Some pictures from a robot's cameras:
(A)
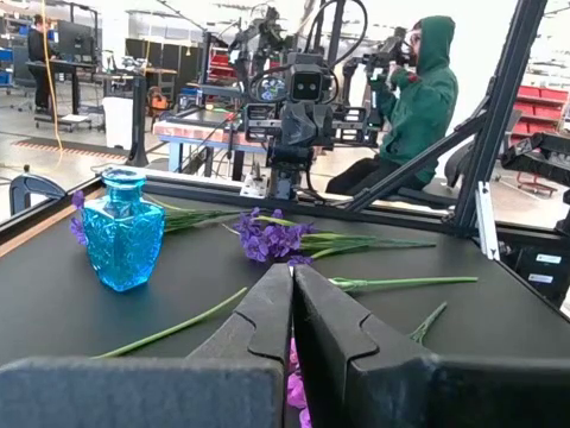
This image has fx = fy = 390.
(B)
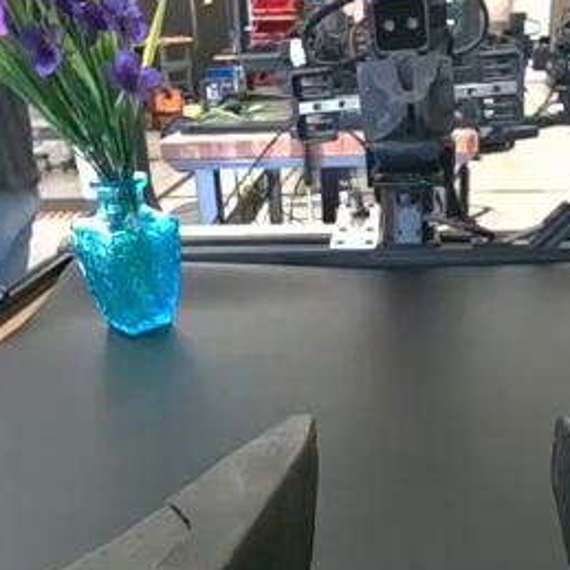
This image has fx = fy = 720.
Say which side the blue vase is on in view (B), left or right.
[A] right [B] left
B
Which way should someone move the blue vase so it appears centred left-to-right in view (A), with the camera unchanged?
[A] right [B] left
A
